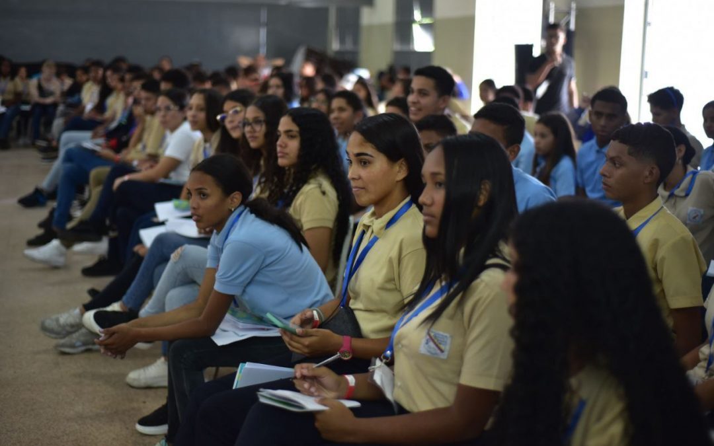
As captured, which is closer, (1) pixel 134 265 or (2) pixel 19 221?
(1) pixel 134 265

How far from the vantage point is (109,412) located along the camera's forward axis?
3.10 meters

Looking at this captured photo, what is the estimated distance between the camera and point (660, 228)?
2.28 meters

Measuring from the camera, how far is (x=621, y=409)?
1243 millimetres

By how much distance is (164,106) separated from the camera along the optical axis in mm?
5449

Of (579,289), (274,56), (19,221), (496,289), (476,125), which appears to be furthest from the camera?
(274,56)

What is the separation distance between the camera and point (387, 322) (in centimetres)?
218

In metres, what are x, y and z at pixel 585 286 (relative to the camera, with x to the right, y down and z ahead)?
(0.36, 0.10, 1.20)

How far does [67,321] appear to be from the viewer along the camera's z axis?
12.1ft

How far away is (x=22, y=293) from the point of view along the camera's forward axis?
4.72m

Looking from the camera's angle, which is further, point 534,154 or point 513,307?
point 534,154

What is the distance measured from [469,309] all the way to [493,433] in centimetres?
31

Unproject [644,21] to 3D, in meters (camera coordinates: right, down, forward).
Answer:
(2.42, -1.70, 6.38)

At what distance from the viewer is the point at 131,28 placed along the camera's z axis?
1535 cm

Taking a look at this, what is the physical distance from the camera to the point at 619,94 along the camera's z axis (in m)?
3.90

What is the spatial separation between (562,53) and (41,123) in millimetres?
9713

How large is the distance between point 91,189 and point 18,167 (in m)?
4.53

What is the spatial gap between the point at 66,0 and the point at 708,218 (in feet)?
47.7

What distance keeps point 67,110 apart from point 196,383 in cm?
1029

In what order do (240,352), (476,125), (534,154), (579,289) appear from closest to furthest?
1. (579,289)
2. (240,352)
3. (476,125)
4. (534,154)

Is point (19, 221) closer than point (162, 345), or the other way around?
point (162, 345)

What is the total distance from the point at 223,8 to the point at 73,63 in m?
3.24

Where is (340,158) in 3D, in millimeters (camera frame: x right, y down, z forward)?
(-70, -282, 3301)
